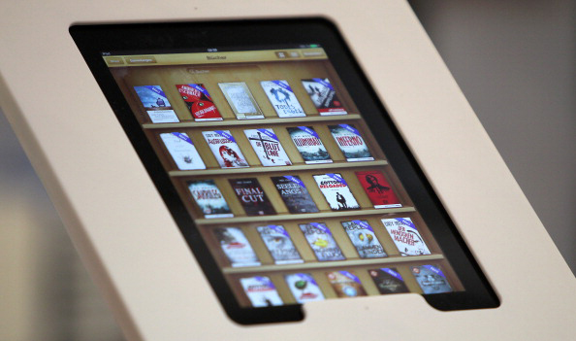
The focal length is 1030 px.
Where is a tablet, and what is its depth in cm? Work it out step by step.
Pixel: (279, 164)
Edge pixels: (73, 27), (495, 307)
Apparent size = sqrt((495 - 73)^2 + (307 - 27)^2) = 506 px
True size: about 28.0 cm
Depth = focal length * true size / apparent size = 1030 * 28.0 / 506 = 57.0 cm
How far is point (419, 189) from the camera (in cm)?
57.9
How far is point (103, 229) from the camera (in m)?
0.519
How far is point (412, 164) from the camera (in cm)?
58.5
